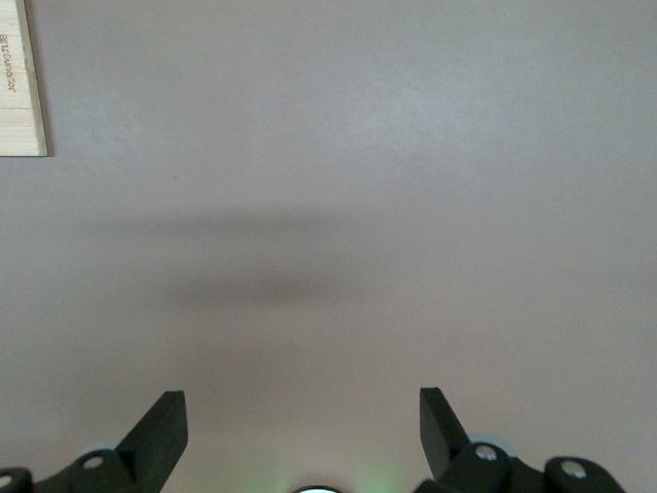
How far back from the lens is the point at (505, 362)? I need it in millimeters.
610
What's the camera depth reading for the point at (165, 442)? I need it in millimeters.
132
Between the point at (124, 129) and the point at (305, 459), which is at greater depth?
point at (305, 459)
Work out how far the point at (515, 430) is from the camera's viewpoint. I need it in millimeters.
636
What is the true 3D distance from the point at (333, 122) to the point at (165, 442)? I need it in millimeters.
477
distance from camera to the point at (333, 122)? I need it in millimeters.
542
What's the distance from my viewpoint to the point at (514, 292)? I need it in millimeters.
584
